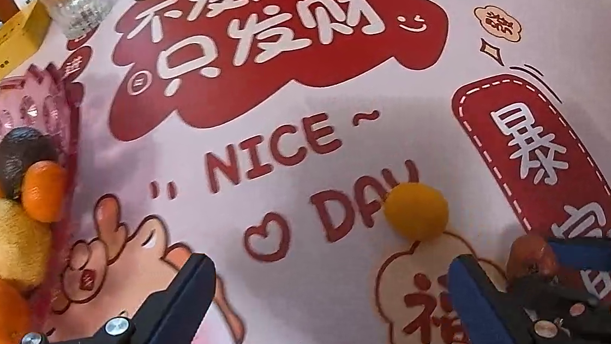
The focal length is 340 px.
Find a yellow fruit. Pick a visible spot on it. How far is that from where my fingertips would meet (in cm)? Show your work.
Where the fingertips would meet: pixel (326, 257), depth ≈ 13.1 cm
Yellow fruit: pixel (415, 209), depth ≈ 17.1 cm
Forward = object depth - fingertip depth = 17.1 - 13.1 = 4.0 cm
Right of the fingertips ≈ 4.7 cm
Down from the fingertips ≈ -1.4 cm
Distance = √(forward² + right² + down²) = √(4.0² + 4.7² + (-1.4)²) = 6.3 cm
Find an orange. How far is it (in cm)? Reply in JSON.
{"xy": [43, 191], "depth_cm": 14.9}
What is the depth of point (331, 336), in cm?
16.6
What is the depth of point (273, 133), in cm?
22.7
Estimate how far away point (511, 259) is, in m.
0.156
